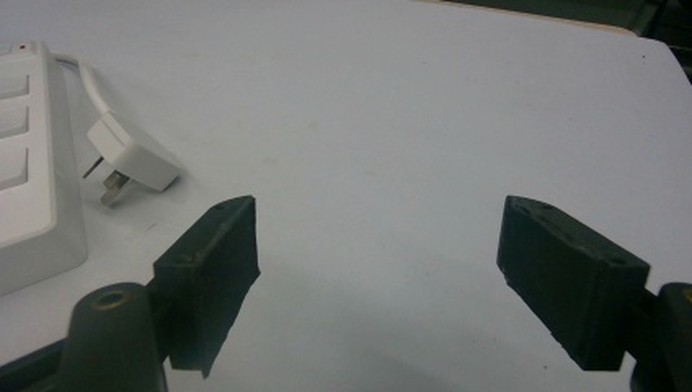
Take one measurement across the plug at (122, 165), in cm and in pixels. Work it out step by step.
True size ≈ 3.7 cm
Edges: (87, 134), (147, 187)
Apparent size = √((147 − 87)² + (187 − 134)²) = 80 px
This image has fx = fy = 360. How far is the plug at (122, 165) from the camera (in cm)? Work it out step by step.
Distance from the camera = focal length × true size ÷ apparent size = 360 × 3.7 ÷ 80 = 16.6 cm
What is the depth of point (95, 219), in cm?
17.3
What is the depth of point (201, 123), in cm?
23.6
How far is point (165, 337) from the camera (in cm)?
6.5
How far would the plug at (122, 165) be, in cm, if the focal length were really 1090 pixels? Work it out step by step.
Distance from the camera = focal length × true size ÷ apparent size = 1090 × 3.7 ÷ 80 = 50.4 cm
